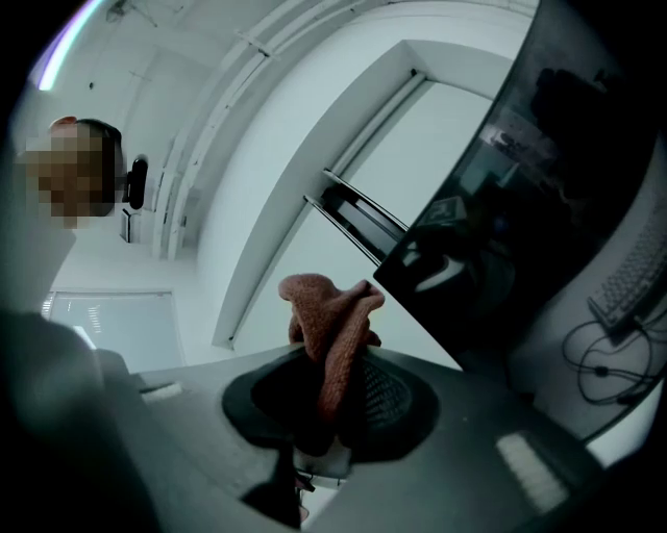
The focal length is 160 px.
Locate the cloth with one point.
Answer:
[331, 331]

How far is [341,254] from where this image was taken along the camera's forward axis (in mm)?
572

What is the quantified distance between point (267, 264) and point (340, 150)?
26.75 inches

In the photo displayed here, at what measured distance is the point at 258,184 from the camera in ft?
2.122

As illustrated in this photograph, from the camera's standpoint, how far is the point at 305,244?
0.671 meters

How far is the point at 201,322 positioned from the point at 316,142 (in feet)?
5.085

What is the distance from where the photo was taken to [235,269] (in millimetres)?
718

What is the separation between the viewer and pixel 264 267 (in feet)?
2.713

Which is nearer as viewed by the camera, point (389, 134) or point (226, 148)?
point (389, 134)

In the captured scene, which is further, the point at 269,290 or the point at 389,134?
the point at 269,290

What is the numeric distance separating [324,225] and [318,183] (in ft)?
0.728

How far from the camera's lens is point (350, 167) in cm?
61.4

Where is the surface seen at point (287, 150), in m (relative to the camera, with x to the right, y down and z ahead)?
(-0.196, -0.472, 0.546)

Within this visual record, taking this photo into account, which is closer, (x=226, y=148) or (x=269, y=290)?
(x=269, y=290)

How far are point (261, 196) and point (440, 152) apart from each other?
2.385 ft

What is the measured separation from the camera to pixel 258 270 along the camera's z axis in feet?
2.687

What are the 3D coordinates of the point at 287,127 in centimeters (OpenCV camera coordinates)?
(-22.2, -64.1, 57.5)

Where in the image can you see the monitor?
[542, 207]

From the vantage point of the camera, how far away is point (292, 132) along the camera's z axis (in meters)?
0.542
